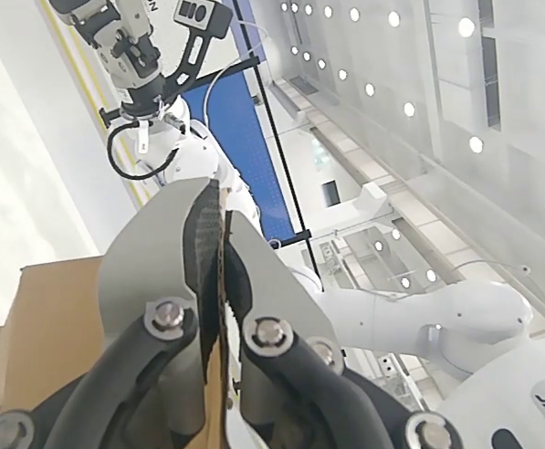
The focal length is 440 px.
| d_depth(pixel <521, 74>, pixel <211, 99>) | 149 cm |
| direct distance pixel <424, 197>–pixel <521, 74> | 230 cm |
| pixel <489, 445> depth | 43 cm |
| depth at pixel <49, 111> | 222 cm |
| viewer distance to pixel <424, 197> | 648 cm |
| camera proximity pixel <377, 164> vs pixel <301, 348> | pixel <301, 348> |
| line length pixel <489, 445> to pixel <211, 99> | 284 cm |
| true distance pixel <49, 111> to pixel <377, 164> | 575 cm |
